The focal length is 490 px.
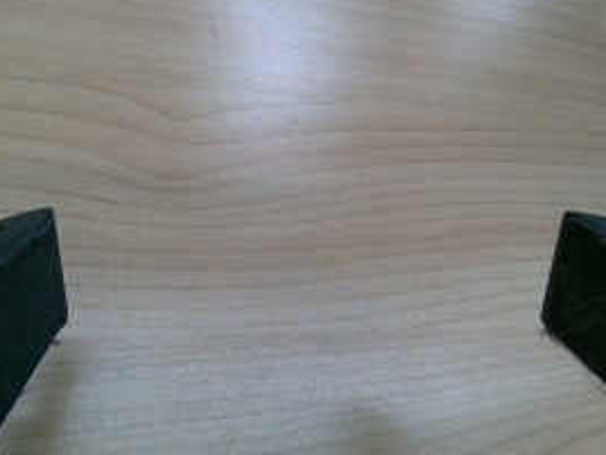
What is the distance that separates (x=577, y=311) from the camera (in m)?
0.073

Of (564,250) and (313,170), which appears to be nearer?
(564,250)

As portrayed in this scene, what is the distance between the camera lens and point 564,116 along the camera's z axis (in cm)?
21.5

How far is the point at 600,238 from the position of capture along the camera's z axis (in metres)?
0.070

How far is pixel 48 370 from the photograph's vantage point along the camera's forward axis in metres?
0.096

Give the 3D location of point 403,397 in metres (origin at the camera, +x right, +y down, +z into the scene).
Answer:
(0.023, 0.040, 0.118)

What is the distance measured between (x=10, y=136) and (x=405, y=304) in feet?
0.383

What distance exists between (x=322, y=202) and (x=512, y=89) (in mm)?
120

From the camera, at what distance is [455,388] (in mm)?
124

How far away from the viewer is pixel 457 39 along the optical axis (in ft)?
0.756

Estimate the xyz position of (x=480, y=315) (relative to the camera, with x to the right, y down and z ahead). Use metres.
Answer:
(0.048, 0.024, 0.139)

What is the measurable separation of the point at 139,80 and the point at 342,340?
10.4 centimetres

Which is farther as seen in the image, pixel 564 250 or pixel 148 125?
pixel 148 125

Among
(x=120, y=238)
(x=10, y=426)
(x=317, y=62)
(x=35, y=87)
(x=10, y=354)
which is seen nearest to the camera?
(x=10, y=354)

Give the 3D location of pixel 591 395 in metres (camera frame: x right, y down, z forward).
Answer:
(0.074, 0.043, 0.134)

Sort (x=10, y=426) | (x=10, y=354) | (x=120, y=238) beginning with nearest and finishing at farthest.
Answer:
1. (x=10, y=354)
2. (x=10, y=426)
3. (x=120, y=238)

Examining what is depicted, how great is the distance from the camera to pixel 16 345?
7.0 centimetres

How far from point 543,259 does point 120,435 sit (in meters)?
0.132

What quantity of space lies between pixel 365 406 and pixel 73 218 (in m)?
0.084

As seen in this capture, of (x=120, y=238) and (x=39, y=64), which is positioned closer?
(x=120, y=238)

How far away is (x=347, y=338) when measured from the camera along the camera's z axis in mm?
122

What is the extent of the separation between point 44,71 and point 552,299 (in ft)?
0.484

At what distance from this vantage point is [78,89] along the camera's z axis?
0.143 metres
